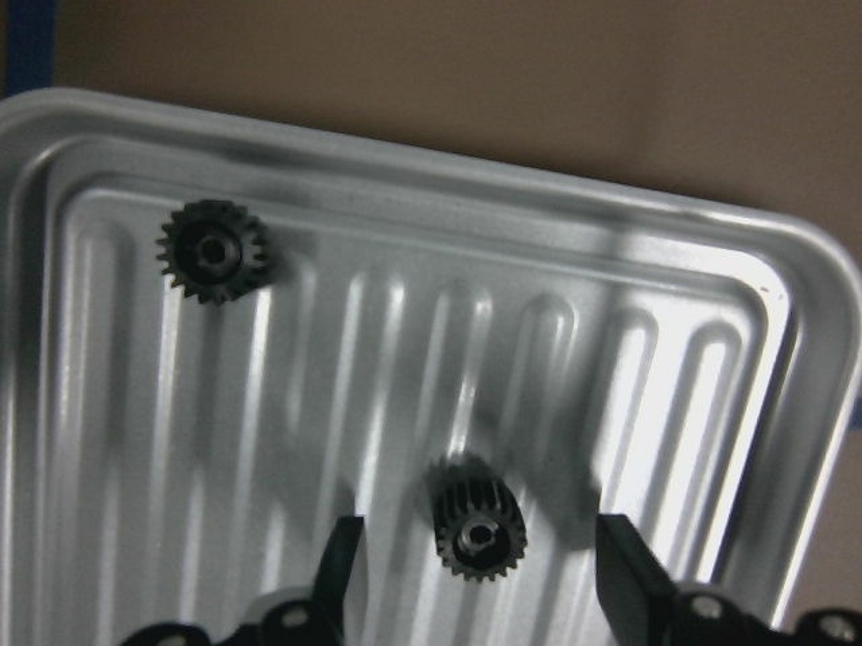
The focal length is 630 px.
the bearing gear at (217, 255) width:
2.2 cm
the shiny silver tray at (641, 353) camera distance:
14.8 cm
the bearing gear at (217, 255) depth:
12.9 cm
